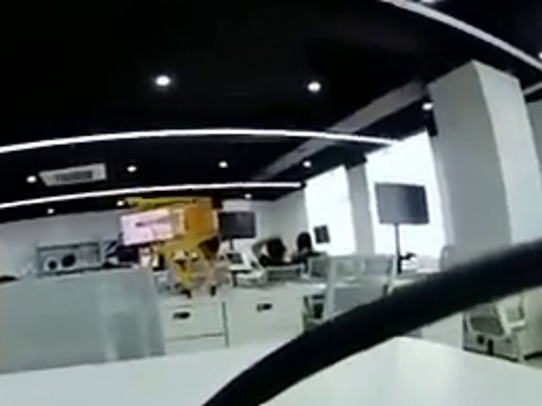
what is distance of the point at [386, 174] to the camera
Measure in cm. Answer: 565.4cm
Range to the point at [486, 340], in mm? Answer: 2793mm
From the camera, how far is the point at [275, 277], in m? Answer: 3.892m
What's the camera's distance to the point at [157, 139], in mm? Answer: 4869mm
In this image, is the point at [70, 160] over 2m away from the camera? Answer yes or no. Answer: yes
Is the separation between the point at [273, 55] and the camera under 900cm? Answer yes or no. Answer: yes
